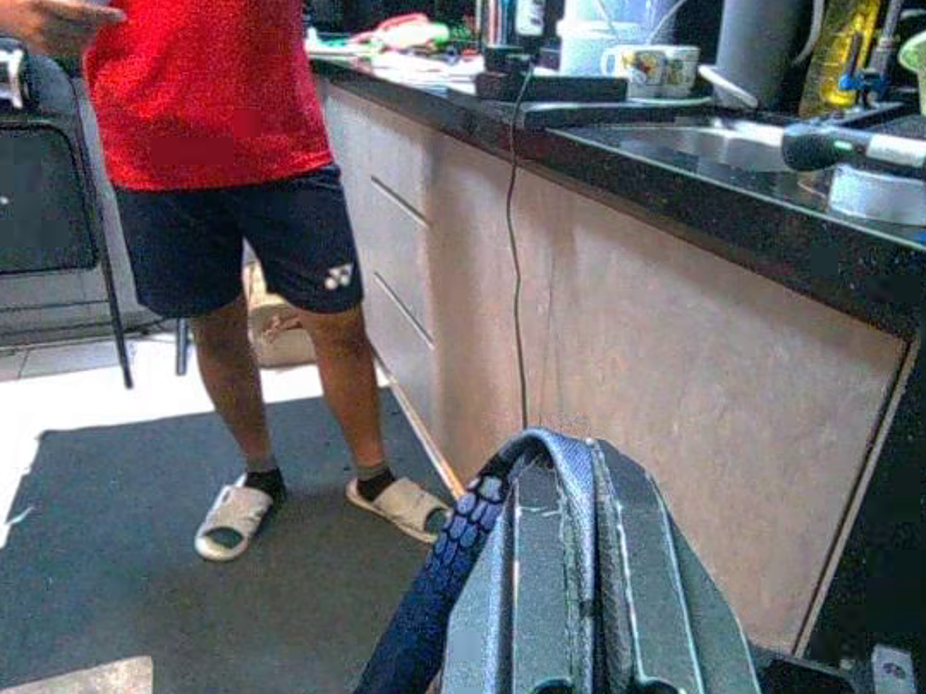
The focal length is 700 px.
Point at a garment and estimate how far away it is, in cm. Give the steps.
Location: (200, 83)
Edges: (91, 95), (305, 55)
Span in pixels = √((305 − 91)² + (95 − 55)²) = 218 px
Real span ≈ 30.6 cm
Distance = focal length × real span ÷ span in pixels = 700 × 30.6 ÷ 218 = 98.3 cm
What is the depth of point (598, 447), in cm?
9.7
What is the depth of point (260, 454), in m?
1.292
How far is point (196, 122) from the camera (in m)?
0.981
